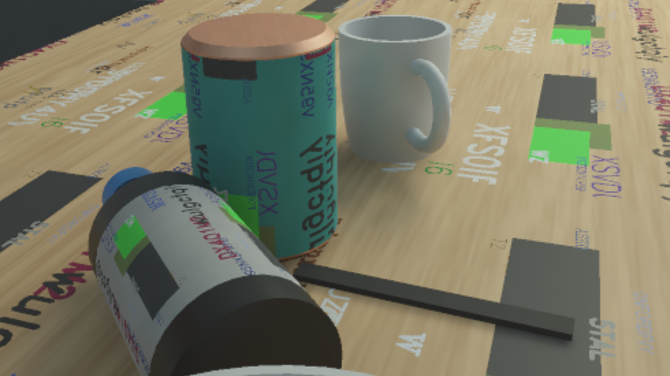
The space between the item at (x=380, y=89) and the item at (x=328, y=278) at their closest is 10.7 cm.
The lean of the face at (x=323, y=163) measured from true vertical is 0 deg.
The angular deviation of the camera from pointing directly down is 64 deg.
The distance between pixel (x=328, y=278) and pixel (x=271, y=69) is 10.1 cm.
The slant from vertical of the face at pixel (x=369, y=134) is 8 deg.
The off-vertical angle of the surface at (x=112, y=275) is 21 deg.
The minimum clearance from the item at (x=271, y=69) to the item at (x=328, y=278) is 0.5 cm.
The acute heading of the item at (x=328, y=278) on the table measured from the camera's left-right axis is 21 deg.
